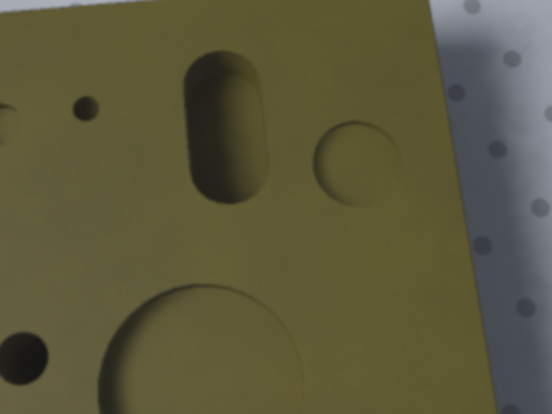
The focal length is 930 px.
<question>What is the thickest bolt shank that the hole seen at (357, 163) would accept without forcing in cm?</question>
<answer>2</answer>
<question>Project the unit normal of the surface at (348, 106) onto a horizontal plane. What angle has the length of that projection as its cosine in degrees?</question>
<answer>90</answer>
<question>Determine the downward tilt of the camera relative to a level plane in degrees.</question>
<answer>76</answer>
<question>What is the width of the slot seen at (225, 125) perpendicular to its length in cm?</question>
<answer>2</answer>
